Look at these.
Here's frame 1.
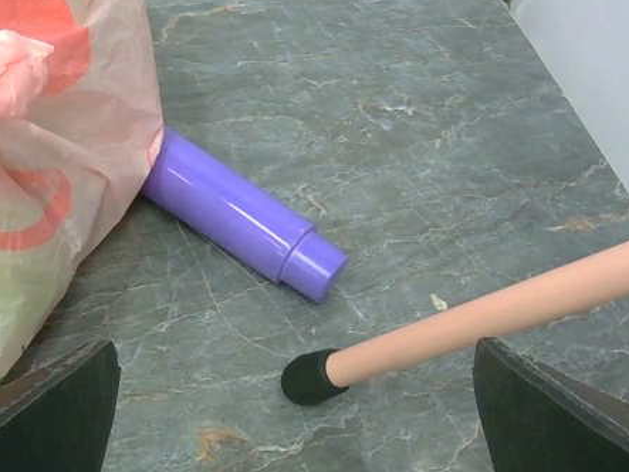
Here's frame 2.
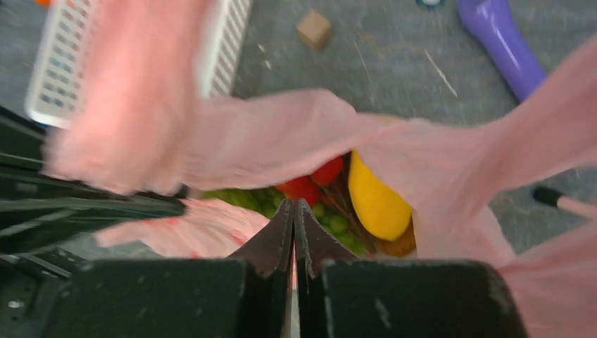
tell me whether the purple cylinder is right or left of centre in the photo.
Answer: right
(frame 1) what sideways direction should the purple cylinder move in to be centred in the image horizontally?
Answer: right
